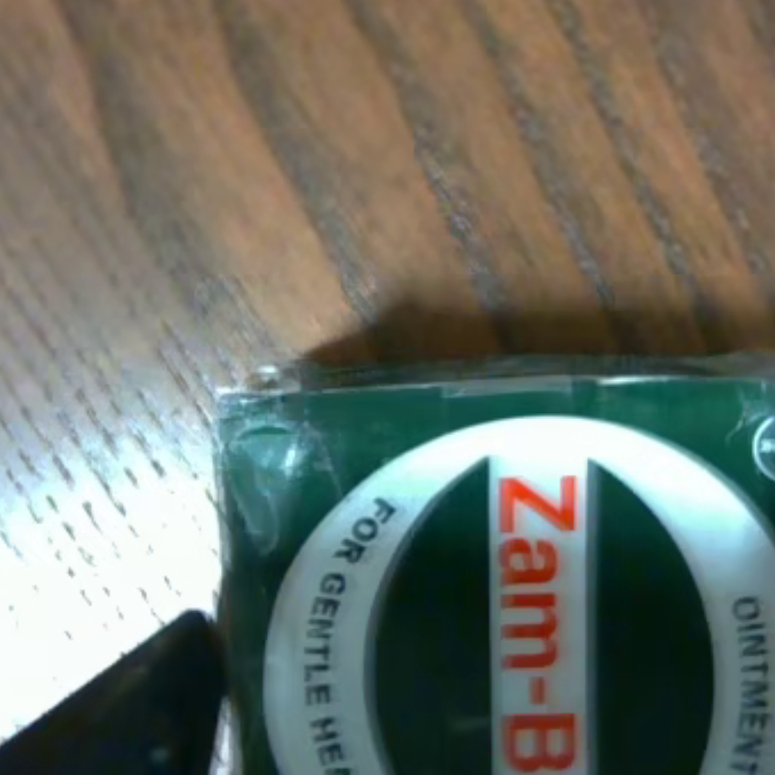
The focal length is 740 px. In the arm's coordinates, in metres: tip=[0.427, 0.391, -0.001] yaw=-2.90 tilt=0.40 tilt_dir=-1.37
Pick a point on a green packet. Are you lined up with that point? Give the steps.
Green packet: at (536, 531)
Going straight down, the gripper lands at: (478, 662)
Offset right in the image: about 0.006 m
Offset up in the image: about 0.022 m
Image right, in the arm's axes = (cos(yaw), sin(yaw)) = (cos(-2.90), sin(-2.90)) = (-0.971, -0.239)
Image up, in the arm's axes = (-sin(yaw), cos(yaw)) = (0.239, -0.971)
Move = offset right * image right + offset up * image up = 0.006 * (-0.971, -0.239) + 0.022 * (0.239, -0.971) = (-0.001, -0.023) m
Goal = tip + move = (0.427, 0.391) + (-0.001, -0.023) = (0.426, 0.368) m
Distance to move = sqrt((-0.001)^2 + (-0.023)^2) = 0.023 m
Lined up (within 0.02 m)? 0.023 >= 0.02, so no
